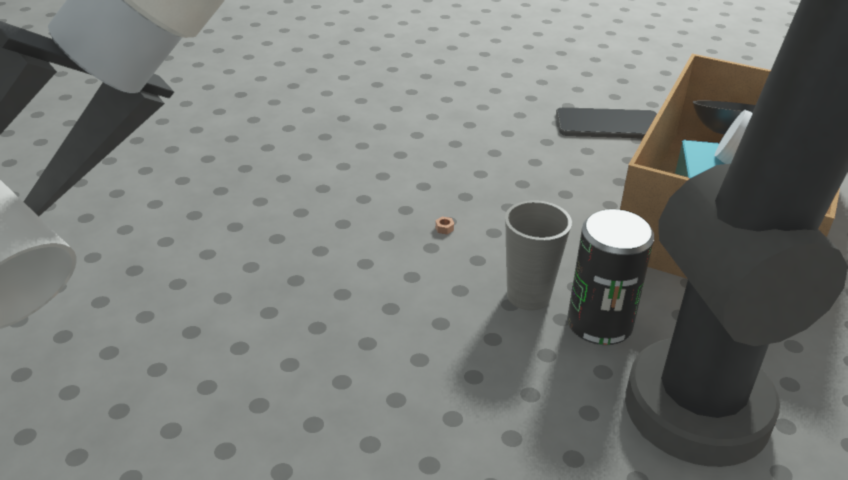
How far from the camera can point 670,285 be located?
913mm

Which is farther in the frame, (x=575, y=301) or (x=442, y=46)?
(x=442, y=46)

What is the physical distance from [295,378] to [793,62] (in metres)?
0.50

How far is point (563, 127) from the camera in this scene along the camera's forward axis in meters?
1.16

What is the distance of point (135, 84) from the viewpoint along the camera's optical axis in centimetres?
45.8

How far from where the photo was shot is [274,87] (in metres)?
1.25

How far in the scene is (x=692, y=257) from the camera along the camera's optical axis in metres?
0.65

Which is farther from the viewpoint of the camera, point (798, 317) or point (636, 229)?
point (636, 229)

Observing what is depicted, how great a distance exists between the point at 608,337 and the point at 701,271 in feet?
0.67

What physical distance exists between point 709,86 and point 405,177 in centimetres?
41.1

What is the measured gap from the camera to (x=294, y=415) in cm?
76.0

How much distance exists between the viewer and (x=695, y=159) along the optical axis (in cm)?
95.4

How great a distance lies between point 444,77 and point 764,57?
52.2 centimetres

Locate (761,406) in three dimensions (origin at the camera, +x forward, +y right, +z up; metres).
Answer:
(0.734, 0.290, -0.143)

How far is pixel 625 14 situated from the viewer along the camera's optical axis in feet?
4.90

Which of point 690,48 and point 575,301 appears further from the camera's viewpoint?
point 690,48

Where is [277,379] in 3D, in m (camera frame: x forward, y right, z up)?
(0.794, -0.136, -0.130)
